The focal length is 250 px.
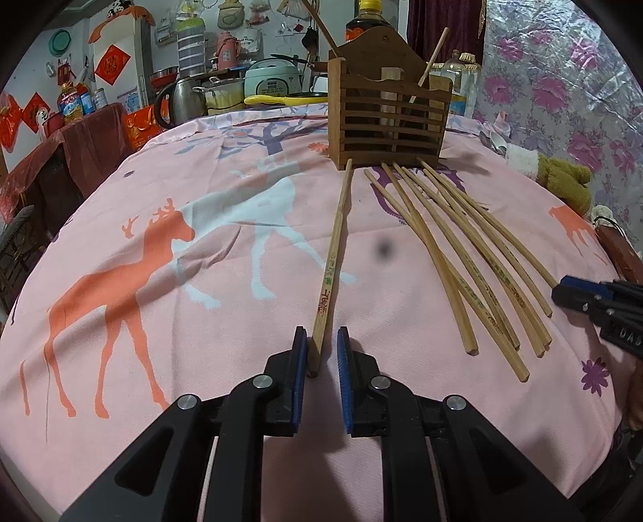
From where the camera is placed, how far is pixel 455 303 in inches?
5.50

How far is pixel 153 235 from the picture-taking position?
0.175 meters

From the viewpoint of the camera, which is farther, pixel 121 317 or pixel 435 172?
pixel 435 172

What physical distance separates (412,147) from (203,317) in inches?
11.74

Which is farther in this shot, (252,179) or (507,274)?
(252,179)

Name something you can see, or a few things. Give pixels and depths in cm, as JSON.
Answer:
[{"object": "wooden holder", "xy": [388, 121], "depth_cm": 24.1}, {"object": "counter", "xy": [141, 201], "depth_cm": 23.3}]

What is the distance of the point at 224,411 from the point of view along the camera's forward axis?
2.67 inches

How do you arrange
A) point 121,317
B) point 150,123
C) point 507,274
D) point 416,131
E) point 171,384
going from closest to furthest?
point 171,384, point 121,317, point 507,274, point 416,131, point 150,123

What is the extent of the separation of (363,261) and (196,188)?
0.206 meters

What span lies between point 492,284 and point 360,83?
0.233m

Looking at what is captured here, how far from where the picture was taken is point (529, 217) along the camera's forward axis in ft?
0.725

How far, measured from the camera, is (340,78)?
0.198m

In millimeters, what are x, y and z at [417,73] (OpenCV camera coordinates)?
(129, -272, 235)

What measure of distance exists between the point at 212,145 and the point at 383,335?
0.409 m

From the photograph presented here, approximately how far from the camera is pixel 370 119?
0.783 ft

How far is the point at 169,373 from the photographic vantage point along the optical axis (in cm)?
10.7

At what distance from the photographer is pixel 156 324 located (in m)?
0.126

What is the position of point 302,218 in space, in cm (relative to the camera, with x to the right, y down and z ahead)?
(-1.7, -4.5, 20.0)
